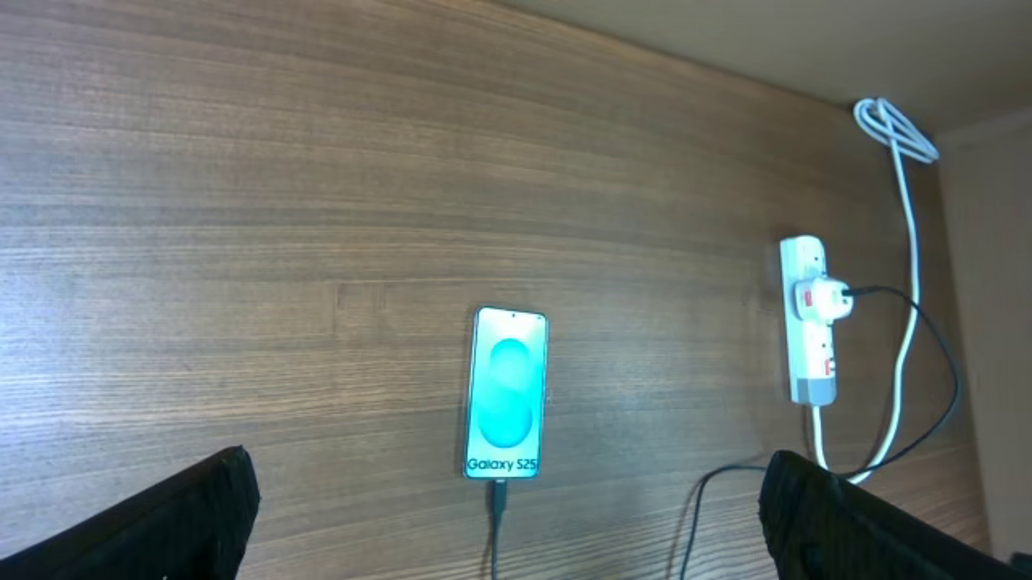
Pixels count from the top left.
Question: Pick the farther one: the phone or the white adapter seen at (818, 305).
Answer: The white adapter.

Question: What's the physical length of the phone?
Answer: 142 millimeters.

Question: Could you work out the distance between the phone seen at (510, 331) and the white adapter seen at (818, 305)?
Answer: 375 millimeters.

